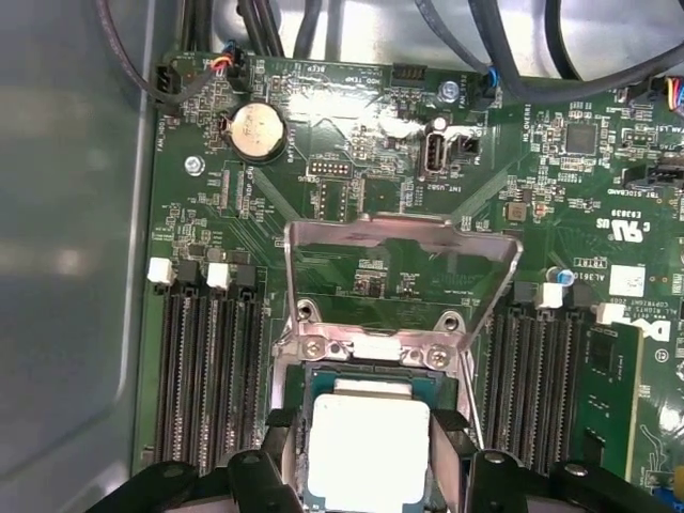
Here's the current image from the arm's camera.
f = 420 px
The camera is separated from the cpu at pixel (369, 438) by 5.9 inches.
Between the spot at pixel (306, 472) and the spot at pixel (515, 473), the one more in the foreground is the spot at pixel (515, 473).
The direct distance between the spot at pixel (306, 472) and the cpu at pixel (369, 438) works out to 1.1 inches.
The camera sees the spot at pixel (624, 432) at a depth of 5.2 inches.
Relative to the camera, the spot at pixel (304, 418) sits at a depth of 6.2 inches.
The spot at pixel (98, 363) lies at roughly 5.6 inches from the camera.
